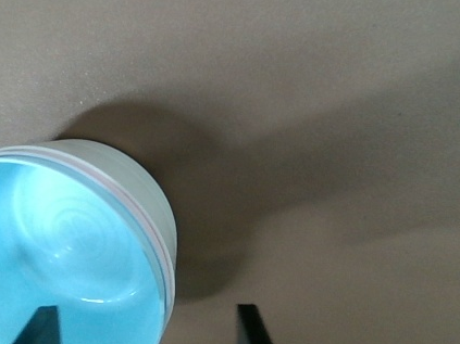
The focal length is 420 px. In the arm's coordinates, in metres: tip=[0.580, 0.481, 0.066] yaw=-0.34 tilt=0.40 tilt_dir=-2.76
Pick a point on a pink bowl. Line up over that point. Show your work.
Pink bowl: pixel (135, 205)
Where the gripper would land: (161, 294)
Gap right in the picture ≈ -0.009 m
Gap up in the picture ≈ 0.043 m
Picture right, in the arm's axes = (cos(yaw), sin(yaw)) = (cos(-0.34), sin(-0.34)) = (0.943, -0.333)
Picture up, in the arm's axes = (-sin(yaw), cos(yaw)) = (0.333, 0.943)
Move = gap right × picture right + gap up × picture up = -0.009 × (0.943, -0.333) + 0.043 × (0.333, 0.943) = (0.006, 0.044) m
New position = tip + move = (0.580, 0.481) + (0.006, 0.044) = (0.586, 0.525) m
Length of the move = √(0.006² + 0.044²) = 0.044 m
Lined up before the move (within 0.02 m)? 0.044 ≥ 0.02, so no
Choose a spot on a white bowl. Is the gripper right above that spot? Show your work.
White bowl: pixel (133, 176)
Where the gripper would land: (161, 294)
Gap right in the picture ≈ -0.019 m
Gap up in the picture ≈ 0.044 m
Picture right, in the arm's axes = (cos(yaw), sin(yaw)) = (cos(-0.34), sin(-0.34)) = (0.943, -0.333)
Picture up, in the arm's axes = (-sin(yaw), cos(yaw)) = (0.333, 0.943)
Move = gap right × picture right + gap up × picture up = -0.019 × (0.943, -0.333) + 0.044 × (0.333, 0.943) = (-0.003, 0.048) m
New position = tip + move = (0.580, 0.481) + (-0.003, 0.048) = (0.577, 0.529) m
Length of the move = √((-0.003)² + 0.048²) = 0.048 m
Lined up (within 0.02 m)? 0.048 ≥ 0.02, so no
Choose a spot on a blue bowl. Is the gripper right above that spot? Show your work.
Blue bowl: pixel (42, 255)
Where the gripper would land: (161, 294)
Gap right in the picture ≈ -0.078 m
Gap up in the picture ≈ -0.012 m (measured parallel to the ground, though from here the point appears above the landing spot)
Picture right, in the arm's axes = (cos(yaw), sin(yaw)) = (cos(-0.34), sin(-0.34)) = (0.943, -0.333)
Picture up, in the arm's axes = (-sin(yaw), cos(yaw)) = (0.333, 0.943)
Move = gap right × picture right + gap up × picture up = -0.078 × (0.943, -0.333) + (-0.012) × (0.333, 0.943) = (-0.078, 0.015) m
New position = tip + move = (0.580, 0.481) + (-0.078, 0.015) = (0.502, 0.496) m
Length of the move = √((-0.078)² + 0.015²) = 0.079 m
Lined up (within 0.02 m)? 0.079 ≥ 0.02, so no
